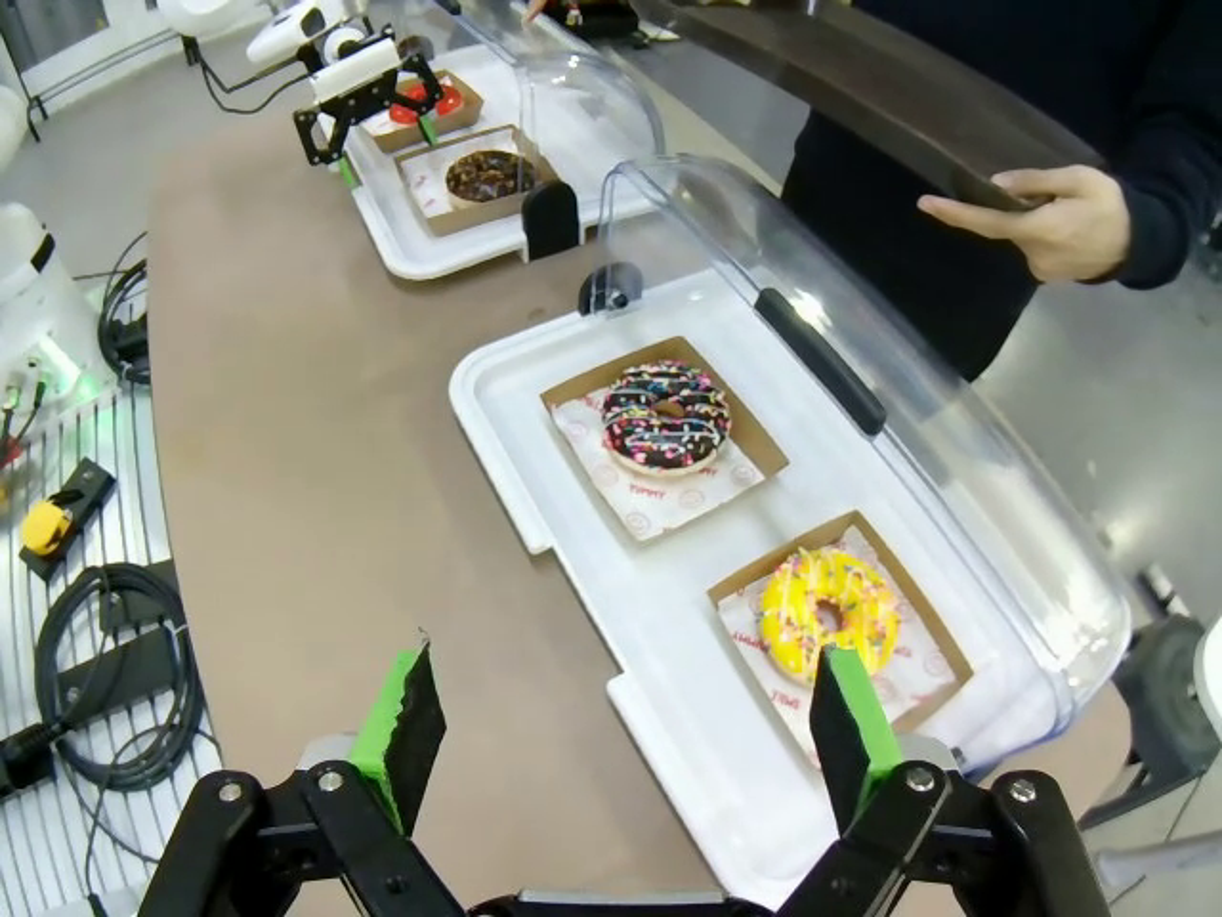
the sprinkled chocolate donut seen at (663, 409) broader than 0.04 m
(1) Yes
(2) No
(1)
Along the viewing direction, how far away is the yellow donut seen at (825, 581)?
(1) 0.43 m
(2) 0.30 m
(1)
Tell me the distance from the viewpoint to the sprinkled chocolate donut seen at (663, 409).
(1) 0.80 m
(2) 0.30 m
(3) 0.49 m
(3)
